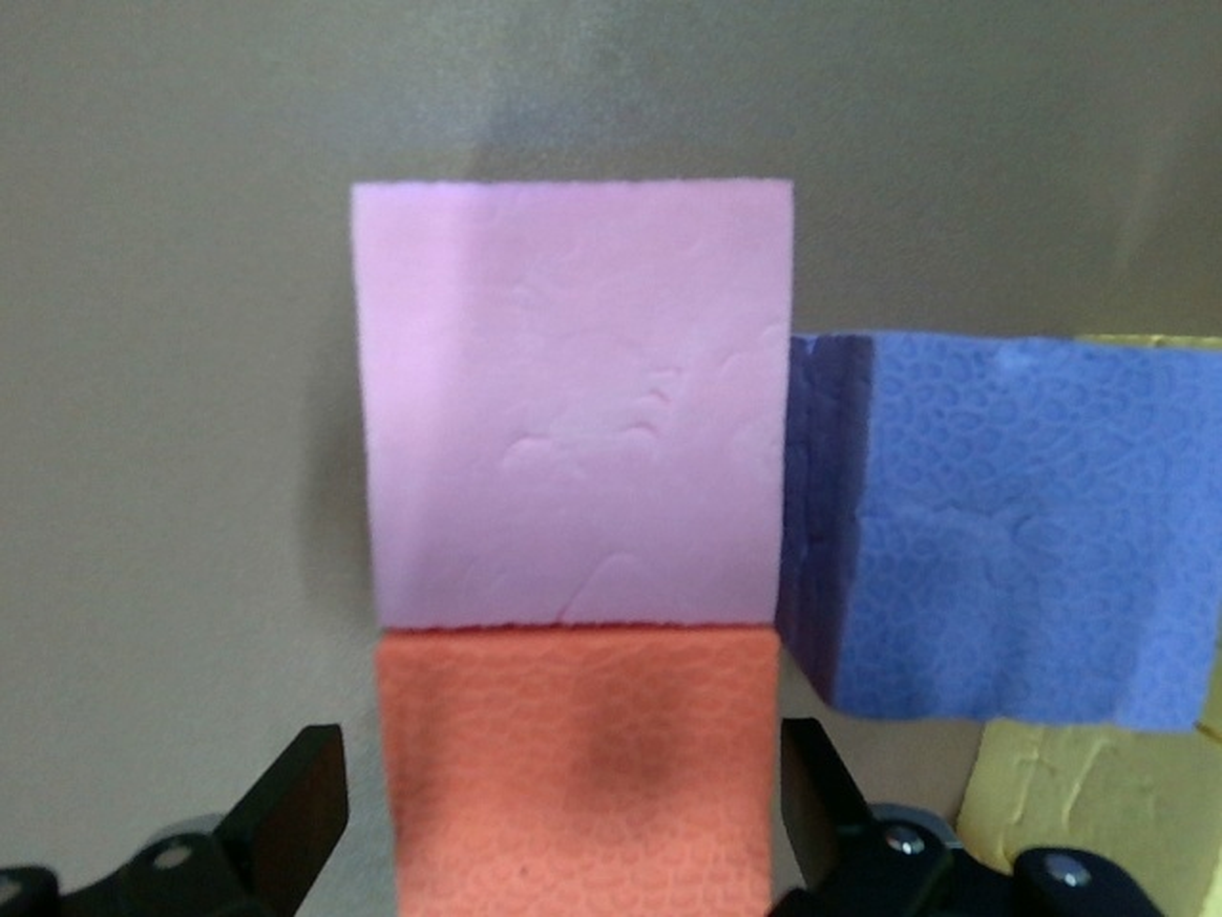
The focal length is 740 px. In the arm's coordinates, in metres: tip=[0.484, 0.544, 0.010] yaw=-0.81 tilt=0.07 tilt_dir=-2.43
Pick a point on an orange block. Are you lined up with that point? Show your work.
Orange block: pixel (583, 765)
Going straight down, the gripper lands at: (566, 730)
Gap right in the image ≈ 0.006 m
Gap up in the image ≈ 0.025 m, after correcting for the viewing angle (in raw pixels, the point is below the landing spot)
Image right, in the arm's axes = (cos(yaw), sin(yaw)) = (cos(-0.81), sin(-0.81)) = (0.689, -0.724)
Image up, in the arm's axes = (-sin(yaw), cos(yaw)) = (0.724, 0.689)
Move = gap right × image right + gap up × image up = 0.006 × (0.689, -0.724) + 0.025 × (0.724, 0.689) = (0.022, 0.013) m
Target = tip + move = (0.484, 0.544) + (0.022, 0.013) = (0.506, 0.557) m
Distance to move = √(0.022² + 0.013²) = 0.026 m
Lined up (within 0.02 m)? 0.026 ≥ 0.02, so no
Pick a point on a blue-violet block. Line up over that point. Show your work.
Blue-violet block: pixel (1003, 526)
Going straight down, the gripper lands at: (566, 730)
Gap right in the image ≈ 0.066 m
Gap up in the image ≈ 0.060 m
Image right, in the arm's axes = (cos(yaw), sin(yaw)) = (cos(-0.81), sin(-0.81)) = (0.689, -0.724)
Image up, in the arm's axes = (-sin(yaw), cos(yaw)) = (0.724, 0.689)
Move = gap right × image right + gap up × image up = 0.066 × (0.689, -0.724) + 0.060 × (0.724, 0.689) = (0.089, -0.006) m
Target = tip + move = (0.484, 0.544) + (0.089, -0.006) = (0.573, 0.538) m
Distance to move = √(0.089² + (-0.006)²) = 0.089 m
Lined up to begin with (within 0.02 m)? 0.089 ≥ 0.02, so no
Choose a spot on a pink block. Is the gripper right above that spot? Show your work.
Pink block: pixel (573, 402)
Going straight down, the gripper lands at: (566, 730)
Gap right in the image ≈ 0.005 m
Gap up in the image ≈ 0.078 m
Image right, in the arm's axes = (cos(yaw), sin(yaw)) = (cos(-0.81), sin(-0.81)) = (0.689, -0.724)
Image up, in the arm's axes = (-sin(yaw), cos(yaw)) = (0.724, 0.689)
Move = gap right × image right + gap up × image up = 0.005 × (0.689, -0.724) + 0.078 × (0.724, 0.689) = (0.060, 0.050) m
Target = tip + move = (0.484, 0.544) + (0.060, 0.050) = (0.544, 0.594) m
Distance to move = √(0.060² + 0.050²) = 0.078 m
Lined up (within 0.02 m)? 0.078 ≥ 0.02, so no
